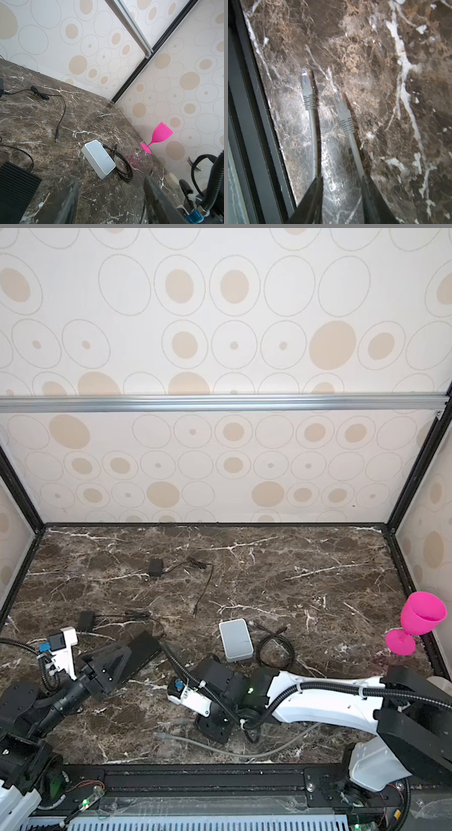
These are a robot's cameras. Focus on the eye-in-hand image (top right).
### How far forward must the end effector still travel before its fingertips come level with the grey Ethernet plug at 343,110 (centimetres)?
~5.5 cm

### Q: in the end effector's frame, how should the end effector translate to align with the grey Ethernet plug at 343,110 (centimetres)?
right: 0.2 cm / up: 2.9 cm

